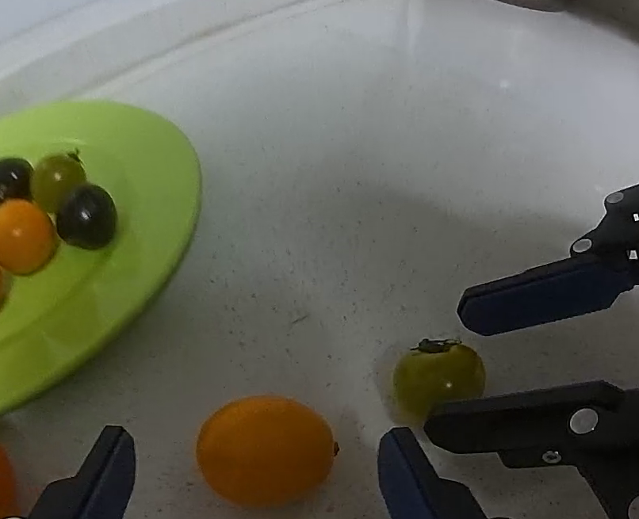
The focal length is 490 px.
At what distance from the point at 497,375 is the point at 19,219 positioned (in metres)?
0.195

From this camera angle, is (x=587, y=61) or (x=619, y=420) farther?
(x=587, y=61)

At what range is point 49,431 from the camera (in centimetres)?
13.9

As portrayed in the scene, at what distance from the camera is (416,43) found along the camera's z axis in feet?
1.265

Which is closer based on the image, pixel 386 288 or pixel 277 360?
pixel 277 360

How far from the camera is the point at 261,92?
1.007 ft

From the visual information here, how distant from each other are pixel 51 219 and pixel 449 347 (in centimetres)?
18.1

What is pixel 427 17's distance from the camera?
44.8 cm

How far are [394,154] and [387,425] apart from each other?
155 mm

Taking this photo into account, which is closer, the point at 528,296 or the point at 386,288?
the point at 528,296

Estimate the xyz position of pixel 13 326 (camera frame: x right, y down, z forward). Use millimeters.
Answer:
(-119, 24, 162)

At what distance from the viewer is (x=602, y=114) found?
32.6 cm

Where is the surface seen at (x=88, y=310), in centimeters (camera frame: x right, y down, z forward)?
(-8.2, 1.7, 16.0)

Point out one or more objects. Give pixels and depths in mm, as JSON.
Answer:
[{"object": "green plate", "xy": [143, 170], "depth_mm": 219}, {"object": "smooth orange fruit", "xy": [266, 449], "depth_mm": 115}, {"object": "green tomato-like fruit", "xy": [438, 380], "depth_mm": 136}, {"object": "white counter", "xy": [421, 170], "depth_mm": 248}]

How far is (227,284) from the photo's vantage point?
7.42 inches

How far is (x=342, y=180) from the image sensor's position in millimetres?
239

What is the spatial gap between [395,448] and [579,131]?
291 millimetres

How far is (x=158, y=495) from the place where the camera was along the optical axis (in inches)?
5.05
